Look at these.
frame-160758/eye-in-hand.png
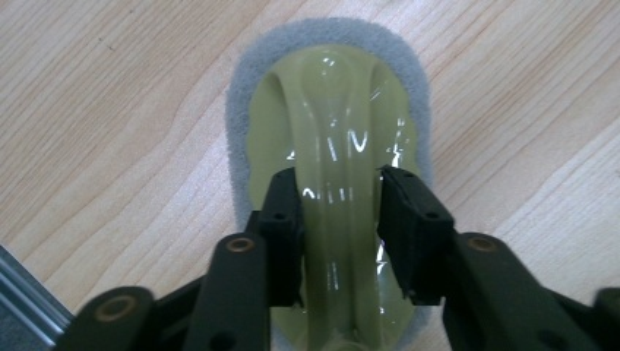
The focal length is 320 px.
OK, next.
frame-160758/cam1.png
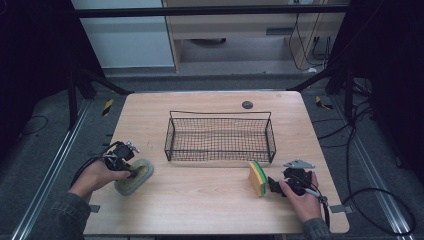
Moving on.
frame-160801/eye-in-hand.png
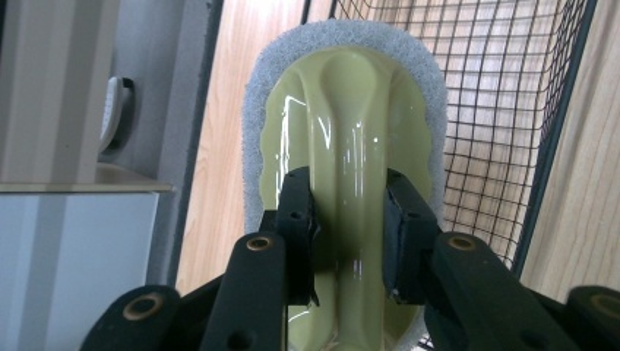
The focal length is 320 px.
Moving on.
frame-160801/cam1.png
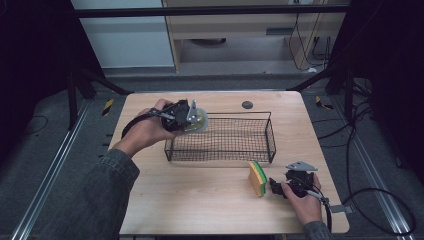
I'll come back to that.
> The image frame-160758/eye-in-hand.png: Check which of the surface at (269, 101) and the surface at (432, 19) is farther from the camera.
surface at (432, 19)
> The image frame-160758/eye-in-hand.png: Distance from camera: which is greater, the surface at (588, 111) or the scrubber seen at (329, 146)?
surface at (588, 111)
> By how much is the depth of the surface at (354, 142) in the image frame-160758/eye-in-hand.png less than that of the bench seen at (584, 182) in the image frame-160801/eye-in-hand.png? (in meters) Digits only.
0.117
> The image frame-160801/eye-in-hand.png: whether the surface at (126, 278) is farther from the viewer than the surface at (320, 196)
yes
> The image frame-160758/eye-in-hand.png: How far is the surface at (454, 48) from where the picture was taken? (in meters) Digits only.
0.136
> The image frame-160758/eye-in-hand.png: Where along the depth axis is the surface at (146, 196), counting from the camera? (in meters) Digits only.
0.147
